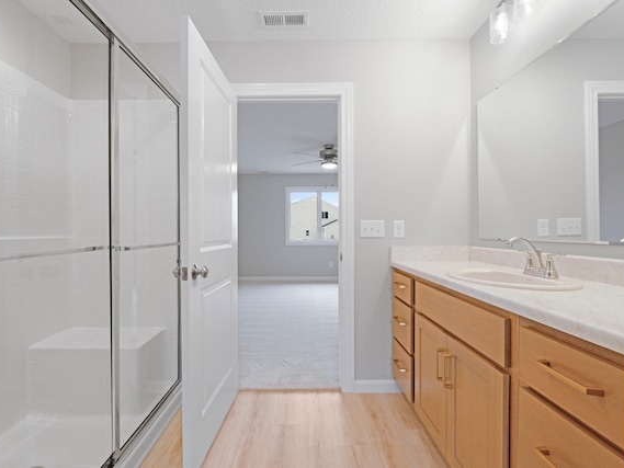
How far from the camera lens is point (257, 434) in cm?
182

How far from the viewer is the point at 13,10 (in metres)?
1.82

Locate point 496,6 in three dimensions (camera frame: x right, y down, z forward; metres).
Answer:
(1.05, -1.30, 2.03)

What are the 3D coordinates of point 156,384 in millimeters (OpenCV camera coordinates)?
(-910, 876, 2011)

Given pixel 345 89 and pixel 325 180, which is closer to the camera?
pixel 345 89

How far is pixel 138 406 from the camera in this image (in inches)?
71.4

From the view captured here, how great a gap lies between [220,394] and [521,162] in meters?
2.03

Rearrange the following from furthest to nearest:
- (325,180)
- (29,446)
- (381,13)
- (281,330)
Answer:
1. (325,180)
2. (281,330)
3. (381,13)
4. (29,446)

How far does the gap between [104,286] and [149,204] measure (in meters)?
0.64

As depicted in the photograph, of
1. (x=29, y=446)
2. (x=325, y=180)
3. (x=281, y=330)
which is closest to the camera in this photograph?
(x=29, y=446)

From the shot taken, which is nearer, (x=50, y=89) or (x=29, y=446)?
(x=29, y=446)

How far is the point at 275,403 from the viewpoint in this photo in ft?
7.05

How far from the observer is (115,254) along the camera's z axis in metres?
1.69

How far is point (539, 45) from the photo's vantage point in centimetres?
179

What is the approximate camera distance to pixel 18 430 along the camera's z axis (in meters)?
1.70

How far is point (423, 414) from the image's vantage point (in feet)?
5.76

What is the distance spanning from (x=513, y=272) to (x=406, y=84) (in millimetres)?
1365

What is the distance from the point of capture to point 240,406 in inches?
83.3

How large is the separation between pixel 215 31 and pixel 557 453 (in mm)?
2564

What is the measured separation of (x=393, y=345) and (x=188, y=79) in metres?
1.95

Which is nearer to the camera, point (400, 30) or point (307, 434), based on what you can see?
point (307, 434)

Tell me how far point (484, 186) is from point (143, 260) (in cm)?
218

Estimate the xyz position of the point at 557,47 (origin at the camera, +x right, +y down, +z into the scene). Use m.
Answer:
(1.13, -0.86, 1.65)
